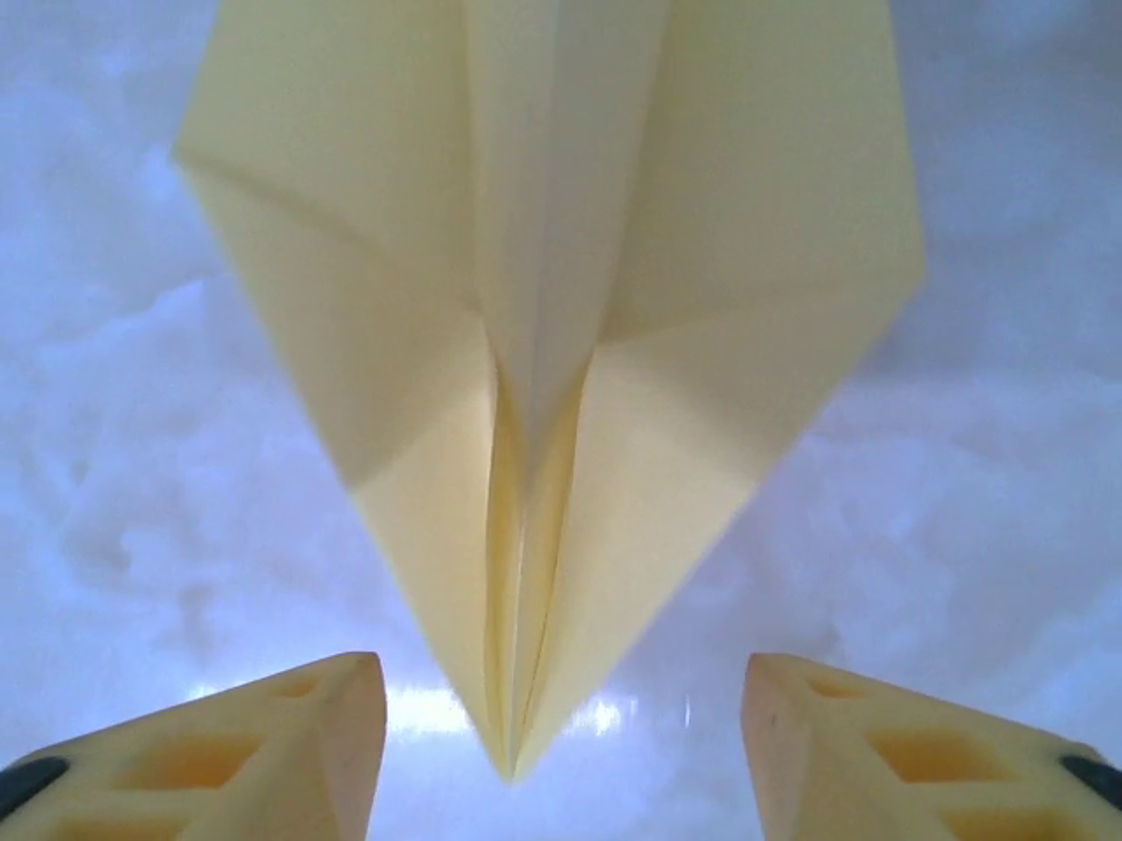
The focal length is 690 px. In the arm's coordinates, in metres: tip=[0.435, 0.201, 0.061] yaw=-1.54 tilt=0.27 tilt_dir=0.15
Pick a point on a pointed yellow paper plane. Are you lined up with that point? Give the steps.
Pointed yellow paper plane: at (567, 253)
Spot straight below the gripper: (570, 581)
Error right in the image ≈ 0.000 m
Error up in the image ≈ 0.060 m
Image right, in the arm's axes = (cos(yaw), sin(yaw)) = (cos(-1.54), sin(-1.54)) = (0.031, -1.000)
Image up, in the arm's axes = (-sin(yaw), cos(yaw)) = (1.000, 0.031)
Move = error right × image right + error up × image up = 0.000 × (0.031, -1.000) + 0.060 × (1.000, 0.031) = (0.060, 0.002) m
Target = tip + move = (0.435, 0.201) + (0.060, 0.002) = (0.495, 0.203) m
Distance to move = √(0.060² + 0.002²) = 0.060 m
Lined up (within 0.02 m)? 0.060 ≥ 0.02, so no
